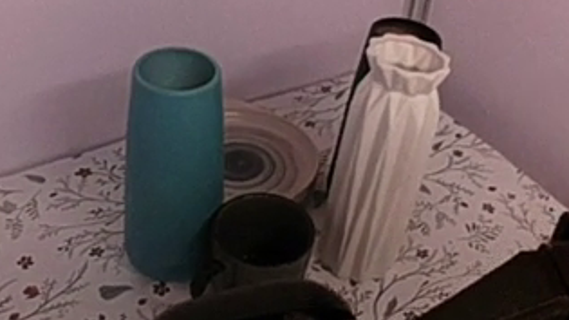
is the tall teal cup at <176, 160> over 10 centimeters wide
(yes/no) no
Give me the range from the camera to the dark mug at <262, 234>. Close to 56.2 centimeters.
